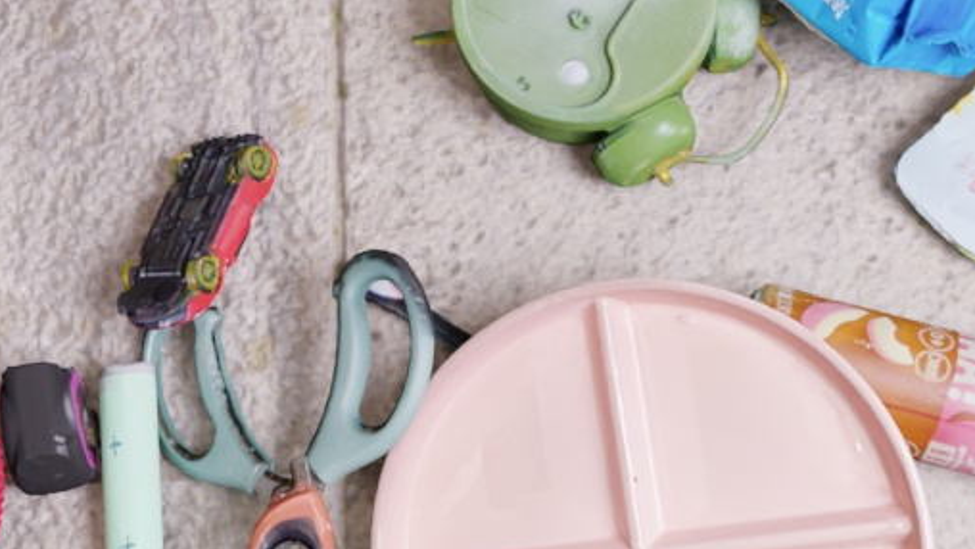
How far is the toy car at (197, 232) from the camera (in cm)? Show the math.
Opposite edges: (244, 134), (147, 331)
Actual size ≈ 9.9 cm
Size in the image = √((244 - 147)² + (331 - 134)²) = 220 px
Focal length ≈ 1760 px
Distance from the camera = focal length · actual size / size in the image = 1760 · 9.9 / 220 = 79.2 cm
